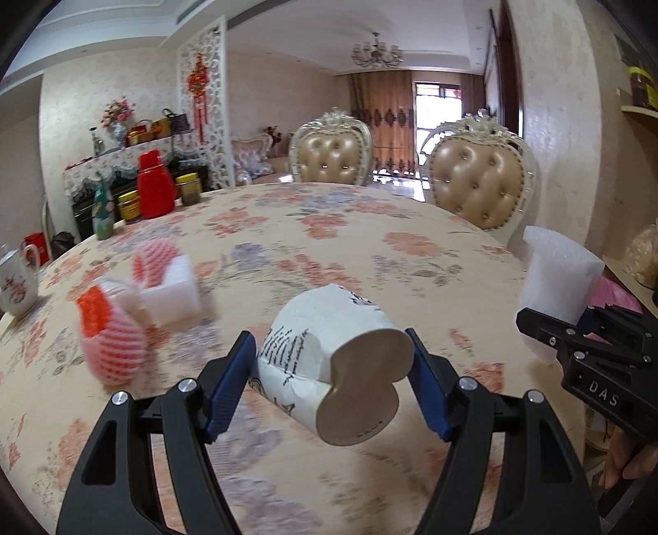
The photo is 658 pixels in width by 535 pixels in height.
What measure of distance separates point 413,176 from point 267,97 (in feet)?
10.988

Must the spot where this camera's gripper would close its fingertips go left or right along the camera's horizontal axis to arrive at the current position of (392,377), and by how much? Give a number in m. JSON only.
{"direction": "right", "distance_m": 0.025}

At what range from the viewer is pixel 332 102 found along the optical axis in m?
4.696

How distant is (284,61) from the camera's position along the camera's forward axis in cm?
327.9

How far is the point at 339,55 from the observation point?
340.7 cm

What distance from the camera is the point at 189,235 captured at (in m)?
0.528

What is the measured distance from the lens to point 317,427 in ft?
0.259

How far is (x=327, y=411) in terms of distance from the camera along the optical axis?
0.080m

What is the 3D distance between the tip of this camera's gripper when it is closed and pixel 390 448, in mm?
101

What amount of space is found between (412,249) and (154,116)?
310.5 centimetres

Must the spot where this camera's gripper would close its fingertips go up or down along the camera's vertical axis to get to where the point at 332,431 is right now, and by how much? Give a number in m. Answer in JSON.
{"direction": "down", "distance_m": 0.026}

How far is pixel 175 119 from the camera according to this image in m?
2.030

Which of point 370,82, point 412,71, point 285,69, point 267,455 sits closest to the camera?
point 267,455

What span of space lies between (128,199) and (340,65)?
518.2 cm

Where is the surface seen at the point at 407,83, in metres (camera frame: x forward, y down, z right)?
(4.074, -3.943, 1.663)

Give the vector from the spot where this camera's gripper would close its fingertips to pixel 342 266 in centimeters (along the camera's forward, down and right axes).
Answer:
(24.2, -4.2, 2.1)

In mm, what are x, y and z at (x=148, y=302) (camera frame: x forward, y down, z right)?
(240, 37, -211)

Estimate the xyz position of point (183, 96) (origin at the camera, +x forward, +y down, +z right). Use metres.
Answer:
(2.065, -2.038, -1.699)

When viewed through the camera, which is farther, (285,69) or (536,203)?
(285,69)

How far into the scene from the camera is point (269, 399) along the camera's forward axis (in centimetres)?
9.5

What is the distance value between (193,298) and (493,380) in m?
0.332

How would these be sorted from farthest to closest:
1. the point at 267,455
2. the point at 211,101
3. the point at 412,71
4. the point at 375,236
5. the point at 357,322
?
the point at 412,71
the point at 211,101
the point at 375,236
the point at 267,455
the point at 357,322

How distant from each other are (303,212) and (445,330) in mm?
469

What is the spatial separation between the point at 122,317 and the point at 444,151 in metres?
1.156

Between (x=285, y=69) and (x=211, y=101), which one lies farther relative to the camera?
(x=285, y=69)

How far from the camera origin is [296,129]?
4.020 meters

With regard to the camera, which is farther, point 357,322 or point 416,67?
point 416,67
